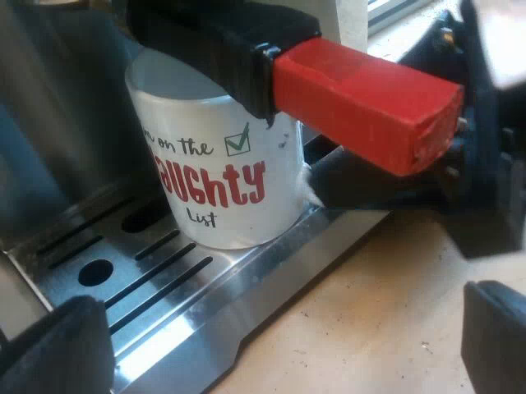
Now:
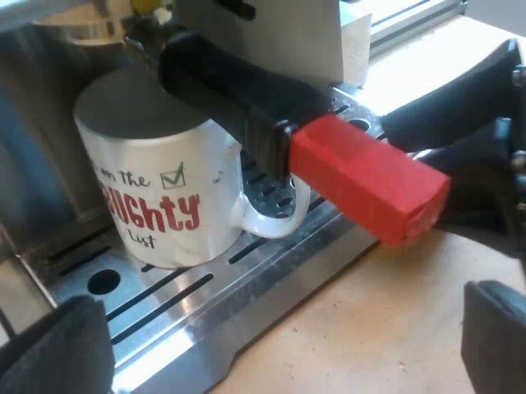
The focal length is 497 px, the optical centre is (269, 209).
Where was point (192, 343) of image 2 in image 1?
[192, 331]
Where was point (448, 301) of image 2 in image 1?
[470, 275]
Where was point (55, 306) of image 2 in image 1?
[45, 302]
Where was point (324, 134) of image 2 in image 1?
[312, 56]
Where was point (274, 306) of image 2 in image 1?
[280, 288]
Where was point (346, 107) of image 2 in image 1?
hidden
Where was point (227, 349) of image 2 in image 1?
[232, 336]
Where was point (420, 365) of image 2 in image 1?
[444, 344]
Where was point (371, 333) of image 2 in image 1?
[389, 313]
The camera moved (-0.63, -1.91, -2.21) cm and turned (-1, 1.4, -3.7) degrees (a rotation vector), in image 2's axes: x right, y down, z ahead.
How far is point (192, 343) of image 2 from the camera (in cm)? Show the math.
Match in image 1: (192, 331)
Lens distortion: small
Without the rotation = (192, 331) rotated by (1, -1.4, 3.7) degrees = (172, 317)
Parallax in y = 317 − 343 = -26 px
Pixels from centre = 317 − 209 = 108 px
Depth = (focal length × move down − pixels from centre × move ahead) ÷ parallax = (497 × (-1.91) − 108 × (-2.21)) ÷ (-26) = (-949.27 − (-238.68)) ÷ (-26) = -710.59 ÷ (-26) = 27.3 cm
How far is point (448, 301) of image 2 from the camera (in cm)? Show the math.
Match in image 1: (470, 275)
Lens distortion: small
Without the rotation = (470, 275) rotated by (1, -1.4, 3.7) degrees = (451, 278)
Parallax in y = 278 − 301 = -23 px
Pixels from centre = 278 − 209 = 69 px
Depth = (focal length × move down − pixels from centre × move ahead) ÷ parallax = (497 × (-1.91) − 69 × (-2.21)) ÷ (-23) = (-949.27 − (-152.49)) ÷ (-23) = -796.78 ÷ (-23) = 34.6 cm
